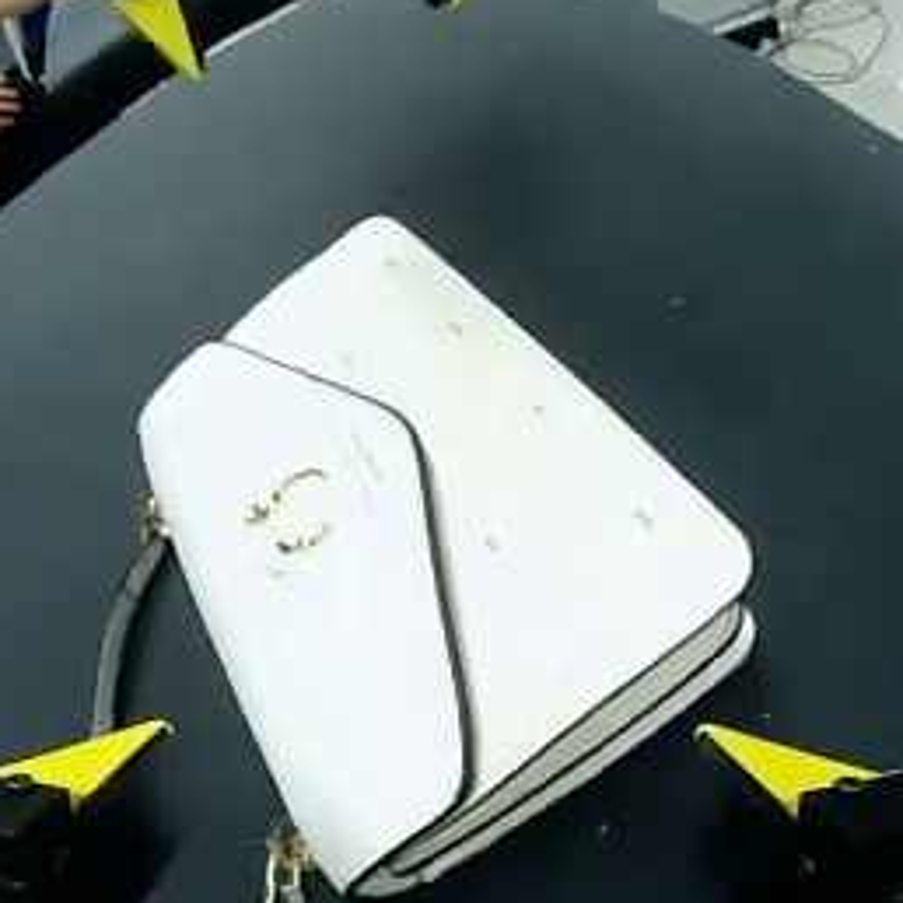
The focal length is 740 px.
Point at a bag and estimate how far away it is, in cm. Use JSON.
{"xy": [470, 544], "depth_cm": 18.5}
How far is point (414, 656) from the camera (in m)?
0.178
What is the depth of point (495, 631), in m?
0.171
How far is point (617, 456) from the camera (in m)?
0.182
